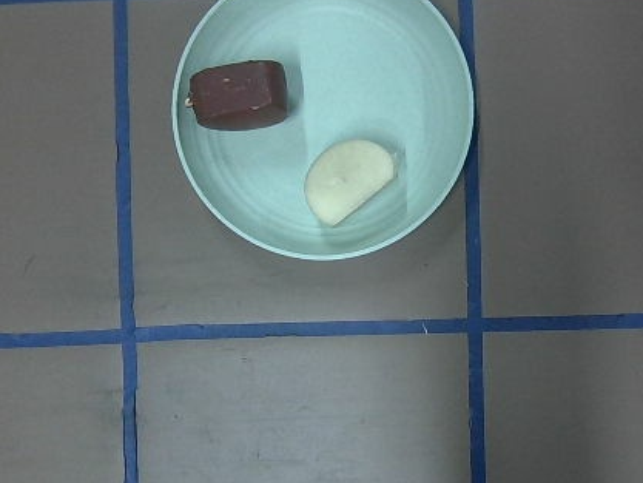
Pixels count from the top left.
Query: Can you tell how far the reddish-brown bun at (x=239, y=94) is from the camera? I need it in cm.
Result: 46.9 cm
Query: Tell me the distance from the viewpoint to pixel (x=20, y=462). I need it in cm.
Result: 52.0 cm
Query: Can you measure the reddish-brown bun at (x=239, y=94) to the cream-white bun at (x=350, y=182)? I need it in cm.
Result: 9.4 cm
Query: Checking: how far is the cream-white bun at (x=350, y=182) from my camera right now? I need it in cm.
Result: 49.6 cm
